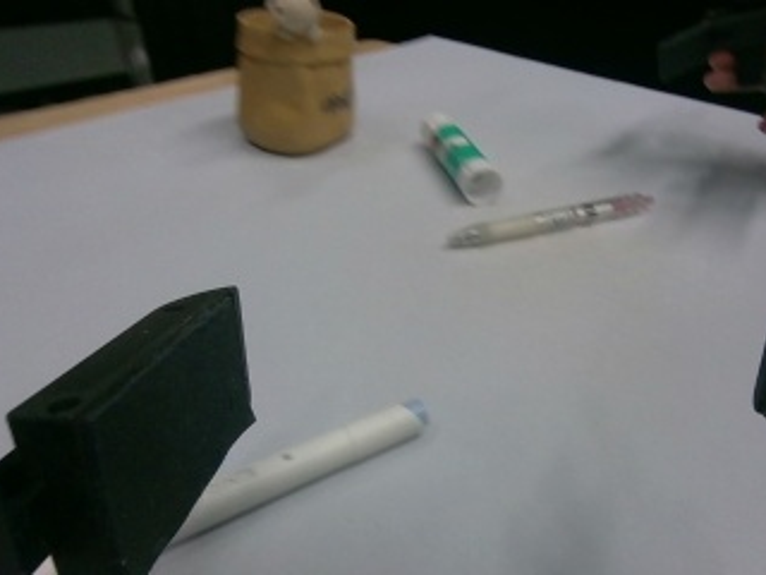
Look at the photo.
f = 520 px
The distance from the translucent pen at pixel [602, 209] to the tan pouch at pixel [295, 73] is 21 cm.
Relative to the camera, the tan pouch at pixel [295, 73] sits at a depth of 33 cm.
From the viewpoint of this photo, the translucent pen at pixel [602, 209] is 32 cm away.
